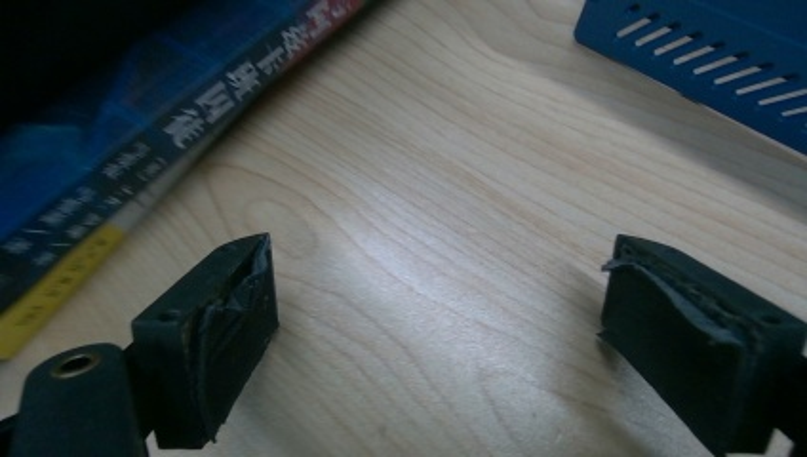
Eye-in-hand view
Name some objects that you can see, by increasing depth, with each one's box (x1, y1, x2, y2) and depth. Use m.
- blue book: [0, 0, 367, 358], 0.089 m
- blue plastic basket: [575, 0, 807, 154], 0.114 m

